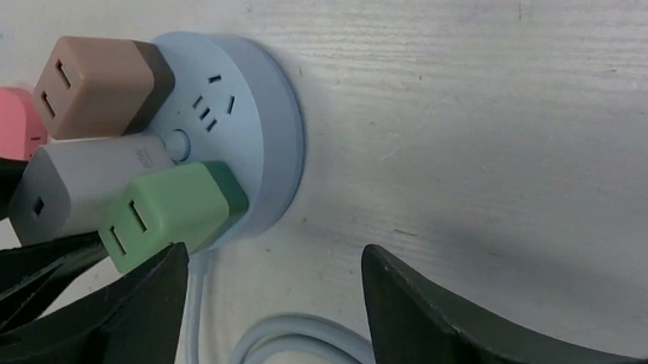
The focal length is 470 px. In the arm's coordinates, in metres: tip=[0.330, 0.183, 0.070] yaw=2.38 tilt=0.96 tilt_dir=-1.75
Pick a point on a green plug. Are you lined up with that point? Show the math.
Green plug: pixel (186, 204)
Going straight down, the gripper lands at: (362, 228)
Offset right in the picture ≈ -0.039 m
Offset up in the picture ≈ 0.014 m
Picture right, in the arm's axes = (cos(yaw), sin(yaw)) = (cos(2.38), sin(2.38)) = (-0.724, 0.690)
Picture up, in the arm's axes = (-sin(yaw), cos(yaw)) = (-0.690, -0.724)
Move = offset right × picture right + offset up × picture up = -0.039 × (-0.724, 0.690) + 0.014 × (-0.690, -0.724) = (0.019, -0.037) m
New position = tip + move = (0.330, 0.183) + (0.019, -0.037) = (0.349, 0.146) m
Length of the move = √(0.019² + (-0.037)²) = 0.042 m
Lined up (within 0.02 m)? 0.042 ≥ 0.02, so no
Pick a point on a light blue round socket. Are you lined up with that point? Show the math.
Light blue round socket: pixel (233, 103)
Going straight down, the gripper lands at: (362, 228)
Offset right in the picture ≈ -0.042 m
Offset up in the picture ≈ 0.051 m
Picture right, in the arm's axes = (cos(yaw), sin(yaw)) = (cos(2.38), sin(2.38)) = (-0.724, 0.690)
Picture up, in the arm's axes = (-sin(yaw), cos(yaw)) = (-0.690, -0.724)
Move = offset right × picture right + offset up × picture up = -0.042 × (-0.724, 0.690) + 0.051 × (-0.690, -0.724) = (-0.005, -0.066) m
New position = tip + move = (0.330, 0.183) + (-0.005, -0.066) = (0.325, 0.117) m
Length of the move = √((-0.005)² + (-0.066)²) = 0.066 m
Lined up (within 0.02 m)? 0.066 ≥ 0.02, so no
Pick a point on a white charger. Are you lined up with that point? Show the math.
White charger: pixel (72, 179)
Going straight down, the gripper lands at: (362, 228)
Offset right in the picture ≈ -0.079 m
Offset up in the picture ≈ 0.022 m
Picture right, in the arm's axes = (cos(yaw), sin(yaw)) = (cos(2.38), sin(2.38)) = (-0.724, 0.690)
Picture up, in the arm's axes = (-sin(yaw), cos(yaw)) = (-0.690, -0.724)
Move = offset right × picture right + offset up × picture up = -0.079 × (-0.724, 0.690) + 0.022 × (-0.690, -0.724) = (0.042, -0.070) m
New position = tip + move = (0.330, 0.183) + (0.042, -0.070) = (0.372, 0.113) m
Length of the move = √(0.042² + (-0.070)²) = 0.082 m
Lined up (within 0.02 m)? 0.082 ≥ 0.02, so no
